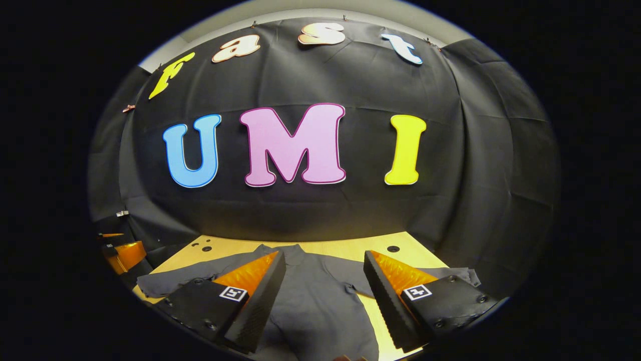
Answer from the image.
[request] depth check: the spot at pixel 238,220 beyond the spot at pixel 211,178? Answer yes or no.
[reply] yes
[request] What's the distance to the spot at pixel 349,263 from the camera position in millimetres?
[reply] ~532 mm
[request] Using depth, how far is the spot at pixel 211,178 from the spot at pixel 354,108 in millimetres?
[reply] ~623 mm
